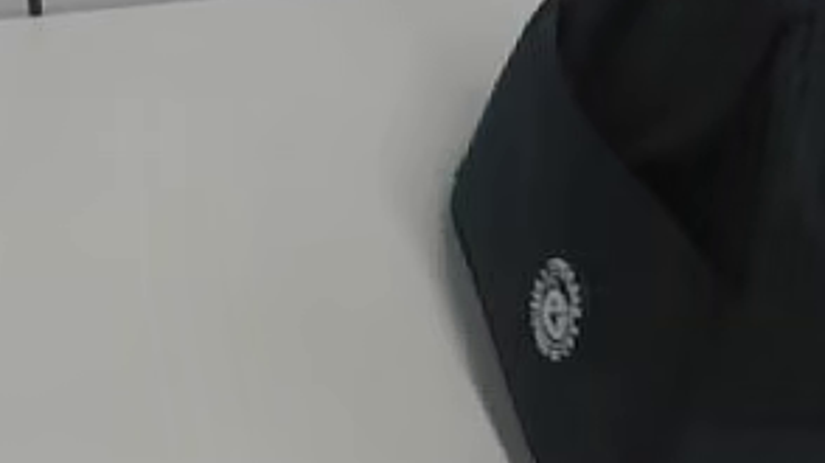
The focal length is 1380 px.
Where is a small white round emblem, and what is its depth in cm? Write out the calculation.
Position in the image: (557, 301)
Opposite edges: (558, 259), (558, 360)
Apparent size = 360 - 259 = 101 px
True size ≈ 3.3 cm
Distance = focal length × true size / apparent size = 1380 × 3.3 / 101 = 45.1 cm
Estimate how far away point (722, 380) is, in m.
0.376
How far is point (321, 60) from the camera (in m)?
0.677
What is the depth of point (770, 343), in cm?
36.7
